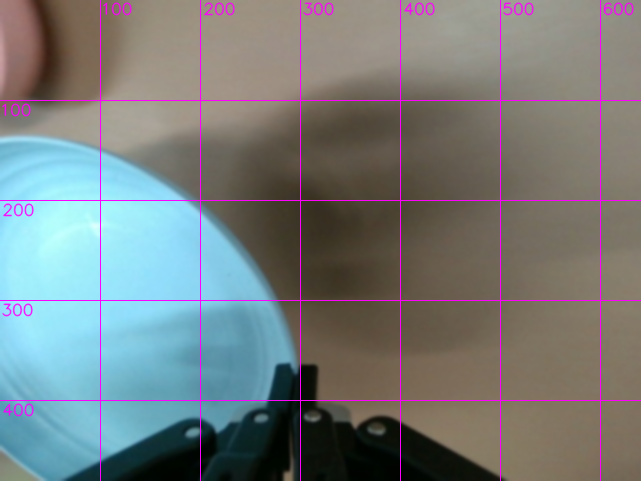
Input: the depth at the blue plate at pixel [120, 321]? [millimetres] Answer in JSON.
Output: {"value_mm": 191}
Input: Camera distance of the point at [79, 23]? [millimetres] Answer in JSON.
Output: {"value_mm": 261}
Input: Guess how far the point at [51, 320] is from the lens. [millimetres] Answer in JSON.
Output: {"value_mm": 195}
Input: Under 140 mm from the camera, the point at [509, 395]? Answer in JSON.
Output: {"value": false}
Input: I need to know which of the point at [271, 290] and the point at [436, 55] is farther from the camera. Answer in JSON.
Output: {"value": "point at [436, 55]"}
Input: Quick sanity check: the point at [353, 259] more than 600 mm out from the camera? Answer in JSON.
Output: {"value": false}
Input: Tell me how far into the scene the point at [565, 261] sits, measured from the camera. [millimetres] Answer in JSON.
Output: {"value_mm": 245}
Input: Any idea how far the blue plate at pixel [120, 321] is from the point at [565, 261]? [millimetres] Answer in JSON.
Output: {"value_mm": 262}
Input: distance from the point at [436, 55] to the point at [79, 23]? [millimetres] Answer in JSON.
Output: {"value_mm": 238}
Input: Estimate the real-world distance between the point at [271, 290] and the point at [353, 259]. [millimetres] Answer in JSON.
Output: {"value_mm": 133}
